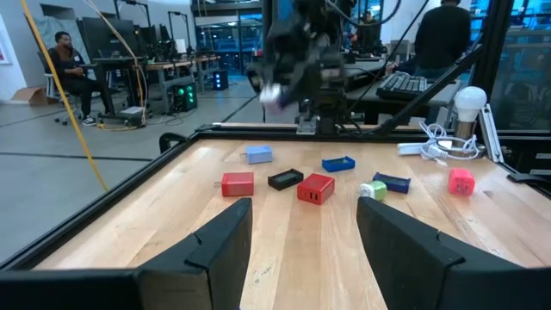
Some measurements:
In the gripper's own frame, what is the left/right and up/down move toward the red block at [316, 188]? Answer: Go 2.1 in right and 5.9 in down.
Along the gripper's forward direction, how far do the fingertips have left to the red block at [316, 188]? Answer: That'd be 12.6 in.
